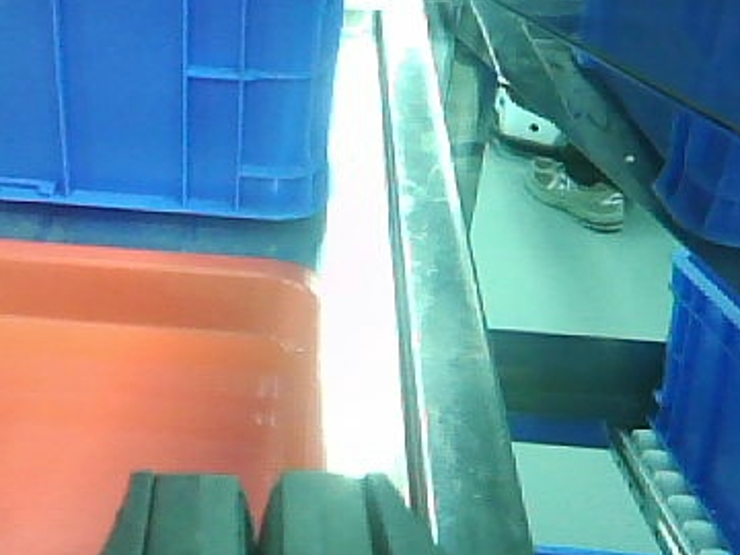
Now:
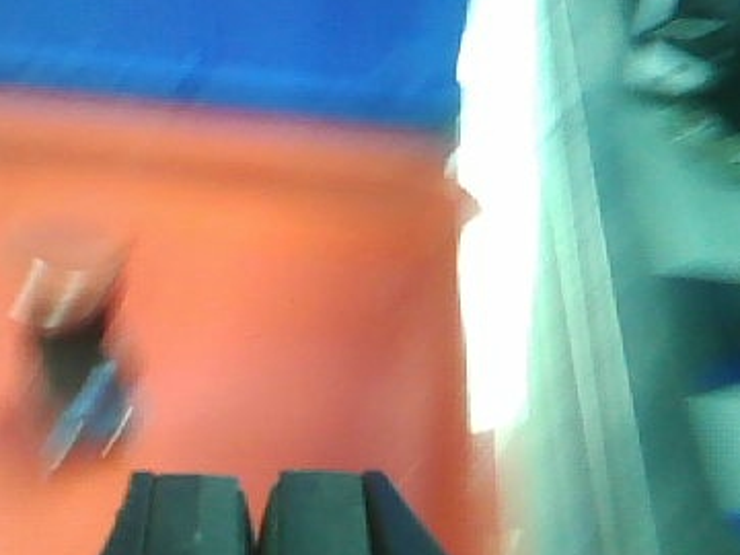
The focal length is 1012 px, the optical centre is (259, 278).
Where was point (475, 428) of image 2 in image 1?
hidden
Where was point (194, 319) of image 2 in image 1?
[60, 449]
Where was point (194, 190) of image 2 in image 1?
[58, 314]
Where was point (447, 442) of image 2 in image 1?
out of view
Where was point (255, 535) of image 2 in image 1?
on the gripper
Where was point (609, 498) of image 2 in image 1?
out of view
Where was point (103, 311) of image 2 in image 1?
out of view
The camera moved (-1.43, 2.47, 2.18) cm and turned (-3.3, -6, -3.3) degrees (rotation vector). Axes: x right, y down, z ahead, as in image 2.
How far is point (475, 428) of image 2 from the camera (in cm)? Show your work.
Match in image 1: hidden, so can't triangulate
Estimated depth: about 29.4 cm
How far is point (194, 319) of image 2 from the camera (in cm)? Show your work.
Match in image 1: (60, 449)
Lens distortion: small
Without the rotation = (60, 449) rotated by (3.3, 6, 3.3) degrees = (162, 379)
Parallax in y = 379 - 319 = 60 px
Pixels from centre = 379 - 278 = 101 px
Depth = (focal length * move down - pixels from centre * move ahead) / parallax = (1012 * 2.47 - 101 * 2.18) / 60 = (2499.64 - 220.18) / 60 = 2279.46 / 60 = 38.0 cm
